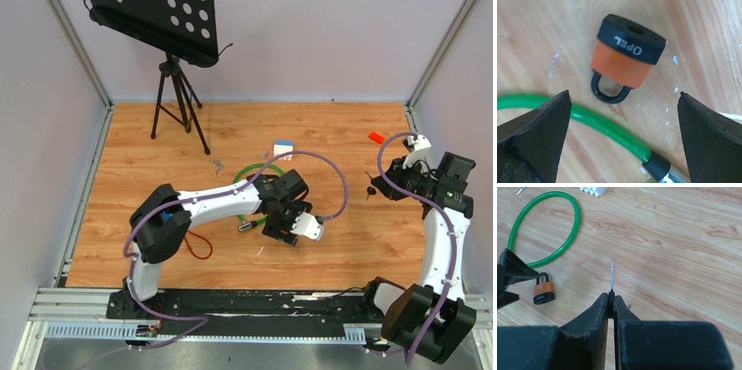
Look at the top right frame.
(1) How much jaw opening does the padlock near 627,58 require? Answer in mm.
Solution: Something like 41 millimetres.
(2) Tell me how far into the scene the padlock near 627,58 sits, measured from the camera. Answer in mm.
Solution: I'd estimate 158 millimetres.
